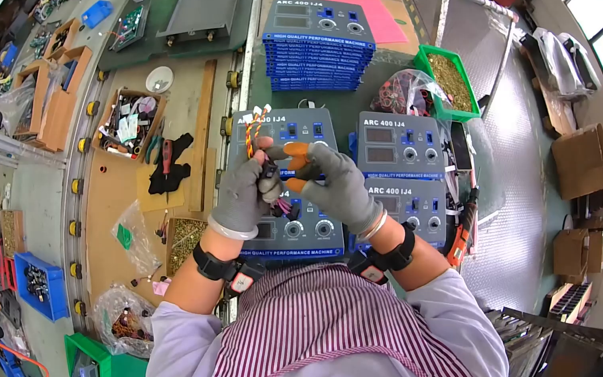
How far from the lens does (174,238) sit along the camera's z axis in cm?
59.7

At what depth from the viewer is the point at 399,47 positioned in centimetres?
68.1

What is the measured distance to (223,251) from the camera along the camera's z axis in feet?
1.00

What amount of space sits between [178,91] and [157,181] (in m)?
0.31

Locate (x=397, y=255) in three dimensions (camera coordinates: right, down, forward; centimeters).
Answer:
(13.4, 9.1, 31.0)

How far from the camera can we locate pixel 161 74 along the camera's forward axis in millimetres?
672

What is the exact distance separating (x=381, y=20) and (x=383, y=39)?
4.24 inches

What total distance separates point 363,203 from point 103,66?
971 mm

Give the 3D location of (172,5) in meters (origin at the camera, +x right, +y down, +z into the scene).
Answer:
(-0.460, -0.686, 0.627)

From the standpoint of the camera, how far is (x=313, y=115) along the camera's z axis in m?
0.51

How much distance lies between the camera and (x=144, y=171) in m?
0.63

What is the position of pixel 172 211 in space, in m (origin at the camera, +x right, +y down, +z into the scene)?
(-0.363, 0.068, 0.623)

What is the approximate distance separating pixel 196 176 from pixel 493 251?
206.0 cm

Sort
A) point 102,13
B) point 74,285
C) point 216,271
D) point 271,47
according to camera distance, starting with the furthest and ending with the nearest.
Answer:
point 102,13
point 74,285
point 271,47
point 216,271

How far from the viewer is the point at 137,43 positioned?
609 mm

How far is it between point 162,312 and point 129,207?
1.553 feet

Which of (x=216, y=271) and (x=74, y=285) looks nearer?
(x=216, y=271)

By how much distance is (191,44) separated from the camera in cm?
61.5

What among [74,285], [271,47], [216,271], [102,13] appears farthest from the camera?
[102,13]

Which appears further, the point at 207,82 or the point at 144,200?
the point at 207,82

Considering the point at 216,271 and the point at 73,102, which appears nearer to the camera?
the point at 216,271

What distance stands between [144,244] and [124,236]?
84mm

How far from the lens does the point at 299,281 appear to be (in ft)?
1.38
